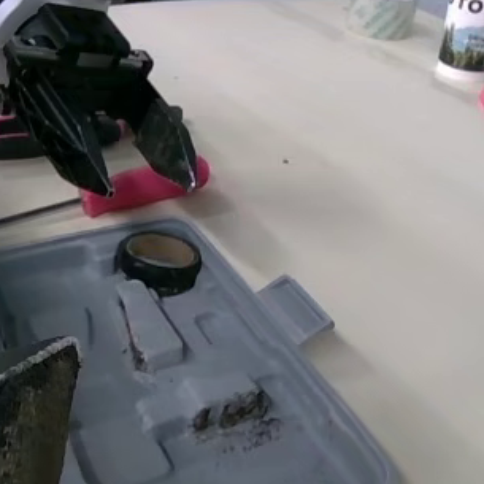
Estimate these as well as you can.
The span of the black tape roll from edge to edge is 4.4 cm.
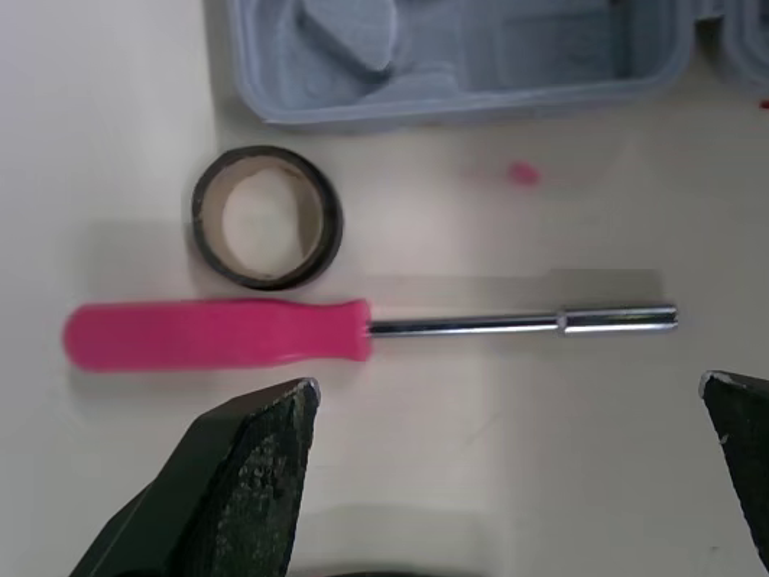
The span of the red tool handle from edge to edge is 1.8 cm.
